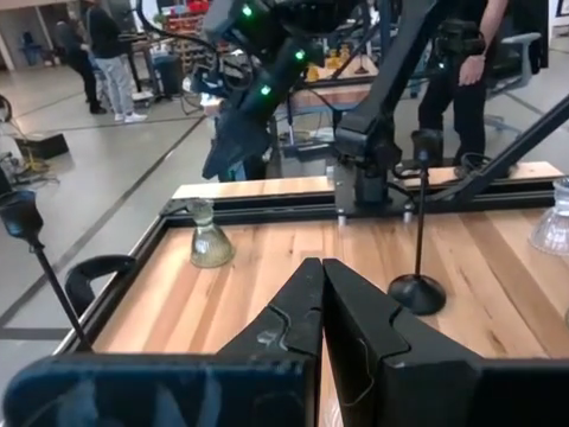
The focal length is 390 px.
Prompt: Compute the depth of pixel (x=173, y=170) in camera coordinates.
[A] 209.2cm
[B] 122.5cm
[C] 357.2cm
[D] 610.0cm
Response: [C] 357.2cm

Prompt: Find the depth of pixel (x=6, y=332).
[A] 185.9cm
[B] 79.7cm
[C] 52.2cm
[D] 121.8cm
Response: [A] 185.9cm

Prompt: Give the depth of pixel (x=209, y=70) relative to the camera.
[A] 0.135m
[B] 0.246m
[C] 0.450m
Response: [C] 0.450m

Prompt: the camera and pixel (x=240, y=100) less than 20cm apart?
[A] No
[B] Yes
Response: [A] No

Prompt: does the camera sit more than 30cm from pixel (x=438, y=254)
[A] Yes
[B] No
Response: [A] Yes

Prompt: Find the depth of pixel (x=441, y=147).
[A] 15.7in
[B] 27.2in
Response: [A] 15.7in

